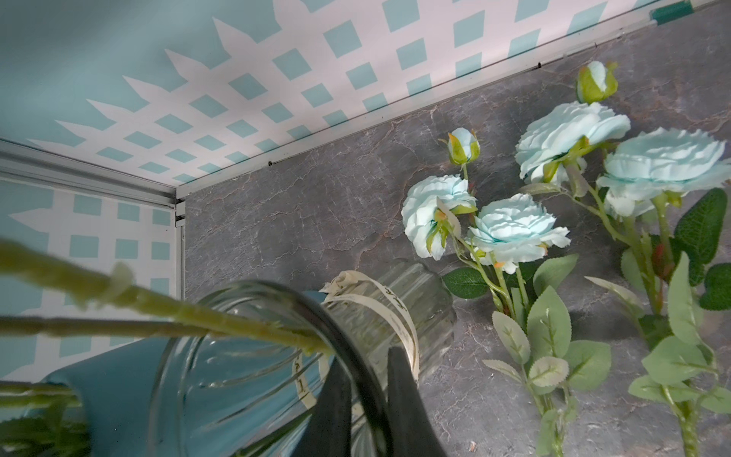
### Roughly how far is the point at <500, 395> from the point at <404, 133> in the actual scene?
About 27.5 cm, straight-line.

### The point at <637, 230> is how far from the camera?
Around 21.3 cm.

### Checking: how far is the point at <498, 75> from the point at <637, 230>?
Looks like 19.7 cm.

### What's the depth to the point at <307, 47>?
About 25.3 cm from the camera.

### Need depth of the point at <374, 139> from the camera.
The point at <374, 139> sits about 32.3 cm away.

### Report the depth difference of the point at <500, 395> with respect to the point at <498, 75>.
Around -5.2 cm, I think.

